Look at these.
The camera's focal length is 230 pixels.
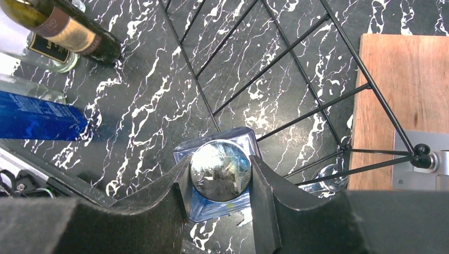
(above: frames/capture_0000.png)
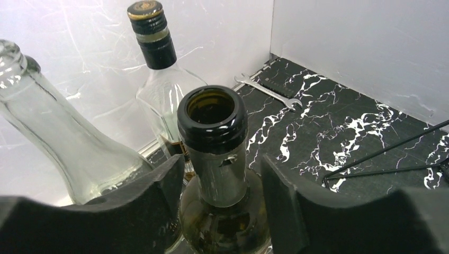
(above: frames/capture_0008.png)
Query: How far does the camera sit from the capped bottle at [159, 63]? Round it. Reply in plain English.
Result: 0.21 meters.
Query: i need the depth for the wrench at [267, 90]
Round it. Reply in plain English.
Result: Roughly 0.51 meters.
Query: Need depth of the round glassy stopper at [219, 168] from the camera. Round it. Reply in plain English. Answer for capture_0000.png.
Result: Roughly 0.12 meters.
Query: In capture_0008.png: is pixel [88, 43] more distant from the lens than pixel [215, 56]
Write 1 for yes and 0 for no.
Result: 0
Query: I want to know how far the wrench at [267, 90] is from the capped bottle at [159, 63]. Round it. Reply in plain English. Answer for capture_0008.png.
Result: Estimated: 0.34 meters.
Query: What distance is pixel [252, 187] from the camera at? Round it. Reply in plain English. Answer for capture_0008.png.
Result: Looks like 0.14 meters.
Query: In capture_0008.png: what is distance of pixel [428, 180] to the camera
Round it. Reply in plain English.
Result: 0.36 meters, roughly.
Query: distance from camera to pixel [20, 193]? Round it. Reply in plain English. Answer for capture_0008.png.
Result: That's 0.36 meters.
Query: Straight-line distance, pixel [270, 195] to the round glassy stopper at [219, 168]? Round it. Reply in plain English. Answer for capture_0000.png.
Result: About 0.04 meters apart.
